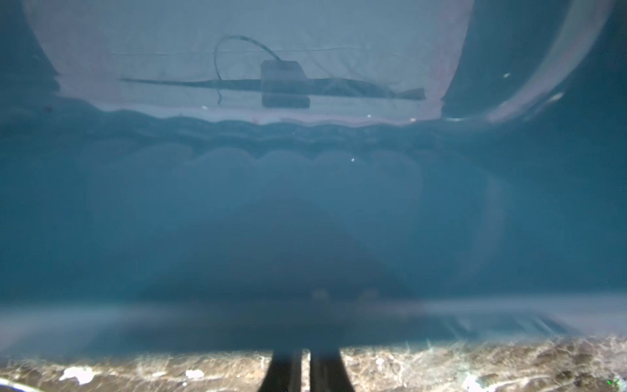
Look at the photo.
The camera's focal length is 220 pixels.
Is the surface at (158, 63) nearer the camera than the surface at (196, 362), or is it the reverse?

the surface at (158, 63)

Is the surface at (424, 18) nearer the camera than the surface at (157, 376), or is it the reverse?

the surface at (424, 18)

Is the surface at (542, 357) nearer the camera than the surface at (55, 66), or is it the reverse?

the surface at (55, 66)

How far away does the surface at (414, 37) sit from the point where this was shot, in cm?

around 6.8 cm

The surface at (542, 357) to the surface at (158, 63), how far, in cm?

around 24.0 cm

